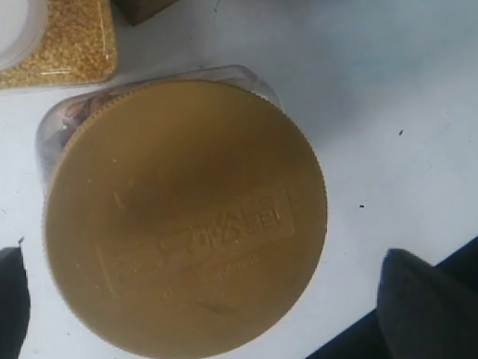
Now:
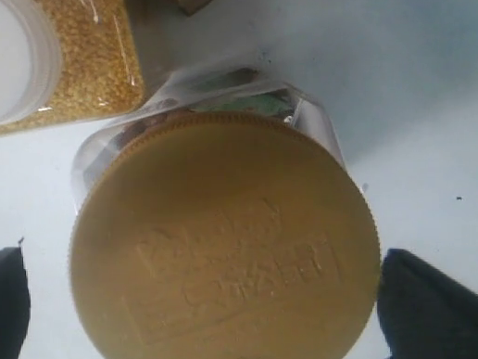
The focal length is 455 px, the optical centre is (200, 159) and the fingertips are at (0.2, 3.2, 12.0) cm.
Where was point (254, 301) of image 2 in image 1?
[220, 248]
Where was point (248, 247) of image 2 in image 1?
[218, 197]
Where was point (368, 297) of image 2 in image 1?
[317, 245]
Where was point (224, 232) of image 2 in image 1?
[197, 182]
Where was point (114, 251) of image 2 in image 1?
[92, 200]
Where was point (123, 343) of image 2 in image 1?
[94, 294]
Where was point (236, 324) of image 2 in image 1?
[203, 272]
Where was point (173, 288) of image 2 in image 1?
[148, 237]
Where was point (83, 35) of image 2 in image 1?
[65, 3]
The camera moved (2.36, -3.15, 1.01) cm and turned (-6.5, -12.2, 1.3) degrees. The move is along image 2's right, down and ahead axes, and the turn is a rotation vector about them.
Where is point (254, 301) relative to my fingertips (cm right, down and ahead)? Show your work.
In image 1: (220, 248)
Lens distortion: small
Corrected for the turn = (220, 248) rotated by (6.5, 12.2, -1.3) degrees = (320, 196)
Shift in y = 196 − 301 = -105 px
Pixels from centre = 196 − 159 = 37 px
Depth = (focal length × move down − pixels from centre × move ahead) ÷ shift = (455 × (-3.15) − 37 × 1.01) ÷ (-105) = (-1433.25 − 37.37) ÷ (-105) = -1470.62 ÷ (-105) = 14.0 cm
Right of the camera = (x − centre x) × depth ÷ focal length = (254 − 200) × 14.0 ÷ 455 = 1.7 cm
Down from the camera = (y − centre y) × depth ÷ focal length = (301 − 159) × 14.0 ÷ 455 = 4.4 cm
From the fingertips = (right, down, depth) − fingertips = (1.7, 4.4, 14.0) − (0.2, 3.2, 12.0) = (1.5, 1.2, 2.0) cm
Between the fingers? no
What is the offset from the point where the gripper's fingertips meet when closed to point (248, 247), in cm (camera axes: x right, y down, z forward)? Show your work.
In image 1: (218, 197)
Lens distortion: small
Corrected for the turn = (218, 197) rotated by (6.5, 12.2, -1.3) degrees = (318, 144)
Shift in y = 144 − 247 = -103 px
Pixels from centre = 144 − 159 = -15 px
Depth = (focal length × move down − pixels from centre × move ahead) ÷ shift = (455 × (-3.15) − (-15) × 1.01) ÷ (-103) = (-1433.25 − (-15.15)) ÷ (-103) = -1418.1 ÷ (-103) = 13.8 cm
Right of the camera = (x − centre x) × depth ÷ focal length = (248 − 200) × 13.8 ÷ 455 = 1.5 cm
Down from the camera = (y − centre y) × depth ÷ focal length = (247 − 159) × 13.8 ÷ 455 = 2.7 cm
From the fingertips = (right, down, depth) − fingertips = (1.5, 2.7, 13.8) − (0.2, 3.2, 12.0) = (1.3, -0.5, 1.8) cm
Between the fingers? no
